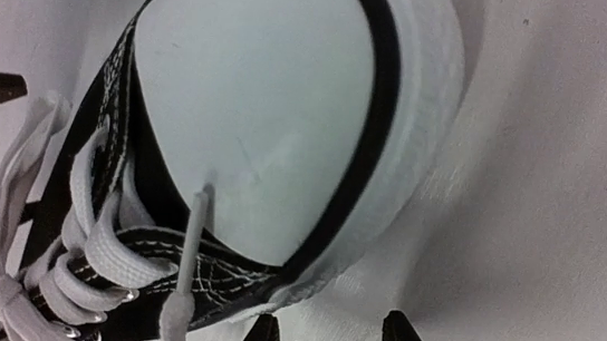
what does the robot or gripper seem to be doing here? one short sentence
It seems to be working on or near a shoe, possibly its laces, but the exact task isn't clear.
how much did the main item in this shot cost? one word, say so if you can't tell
Unknown
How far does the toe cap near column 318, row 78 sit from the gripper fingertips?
About 2.6in.
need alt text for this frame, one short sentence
Close-up of a black sneaker with a white toe cap and white laces on a pale surface.
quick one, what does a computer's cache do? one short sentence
It keeps frequently used data close at hand so it can be accessed faster.
